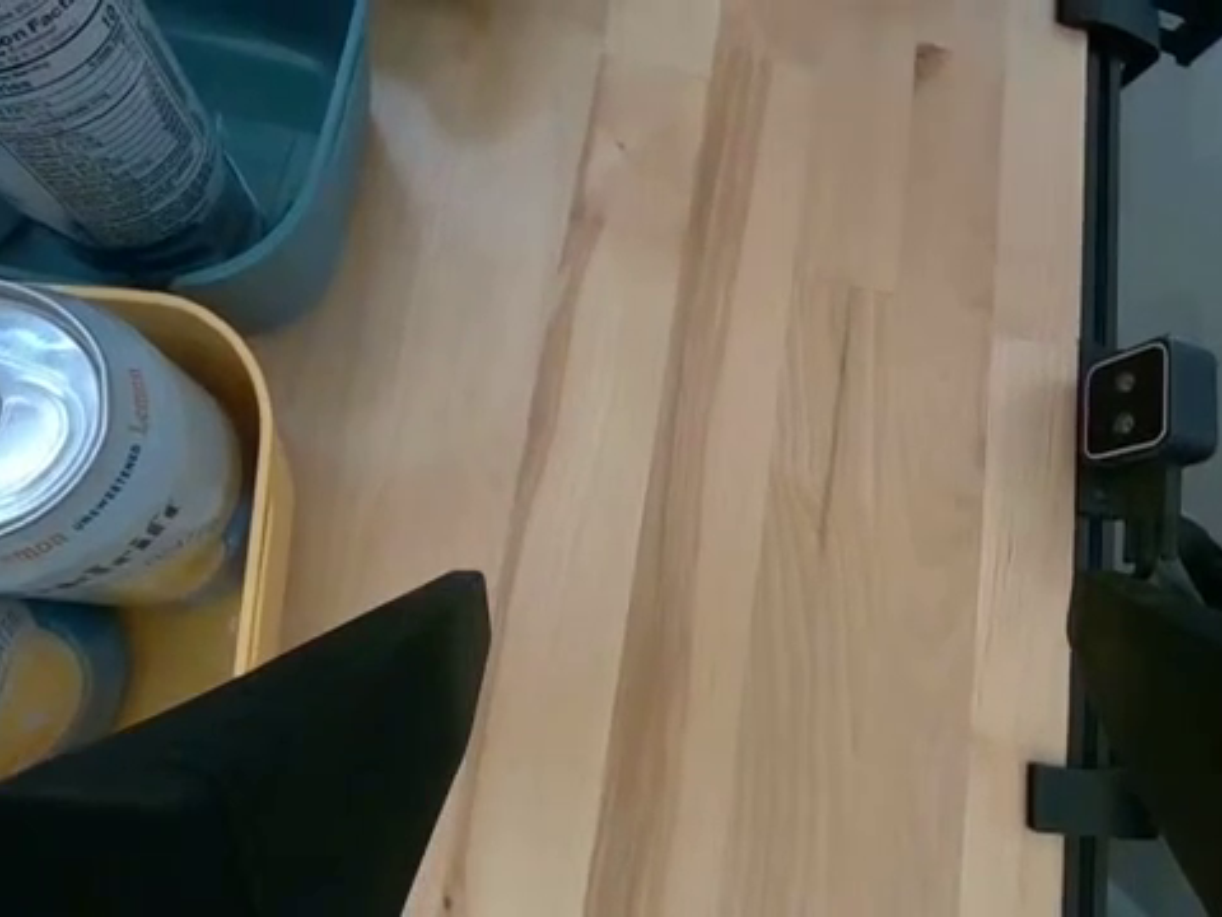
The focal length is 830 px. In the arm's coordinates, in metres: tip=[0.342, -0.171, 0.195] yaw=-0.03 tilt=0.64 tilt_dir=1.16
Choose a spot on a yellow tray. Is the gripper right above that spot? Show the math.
Yellow tray: at (197, 648)
Going straight down, the gripper lands at: (600, 649)
Error right in the picture: about -0.131 m
Error up in the picture: about -0.001 m
Picture right, in the arm's axes = (cos(yaw), sin(yaw)) = (cos(-0.03), sin(-0.03)) = (1.000, -0.030)
Picture up, in the arm's axes = (-sin(yaw), cos(yaw)) = (0.030, 1.000)
Move = error right * picture right + error up * picture up = -0.131 * (1.000, -0.030) + (-0.001) * (0.030, 1.000) = (-0.131, 0.003) m
Target = tip + move = (0.342, -0.171) + (-0.131, 0.003) = (0.211, -0.168) m
Distance to move = sqrt((-0.131)^2 + 0.003^2) = 0.131 m
Lined up (within 0.02 m)? 0.131 >= 0.02, so no
